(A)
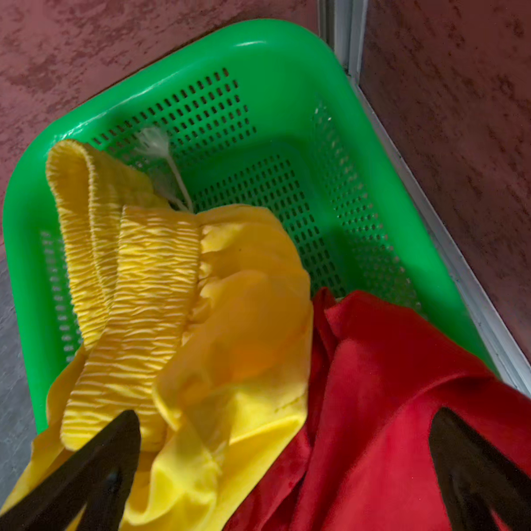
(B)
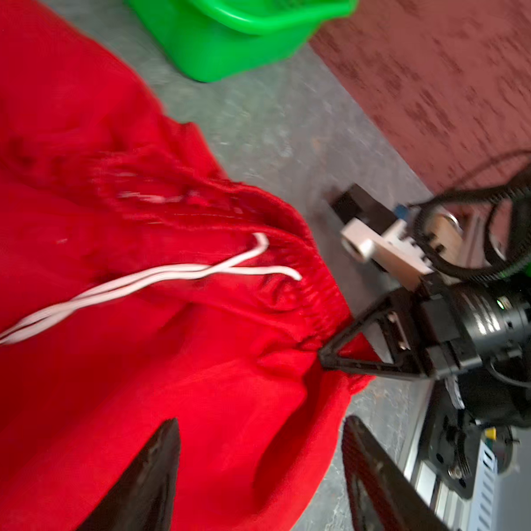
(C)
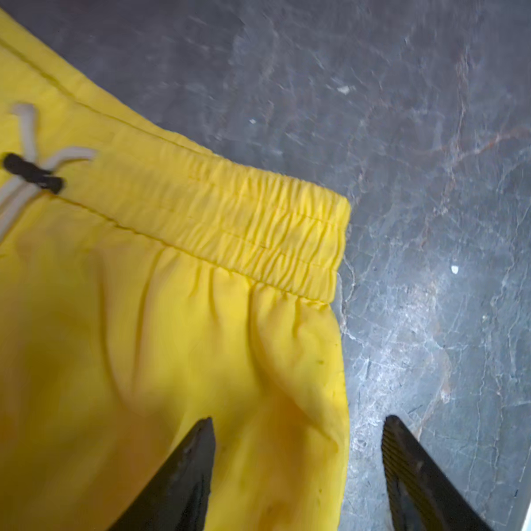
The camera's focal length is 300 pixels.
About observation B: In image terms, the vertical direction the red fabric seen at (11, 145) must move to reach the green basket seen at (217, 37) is up.
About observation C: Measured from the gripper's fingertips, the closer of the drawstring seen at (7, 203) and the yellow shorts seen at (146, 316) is the yellow shorts.
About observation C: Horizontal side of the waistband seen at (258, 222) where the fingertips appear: right
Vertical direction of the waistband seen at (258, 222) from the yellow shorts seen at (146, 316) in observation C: up
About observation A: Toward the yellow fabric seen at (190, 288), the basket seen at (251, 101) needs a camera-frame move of 1.2 inches left, 5.6 inches down and 2.8 inches back.
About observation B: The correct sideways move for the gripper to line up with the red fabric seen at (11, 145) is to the left.
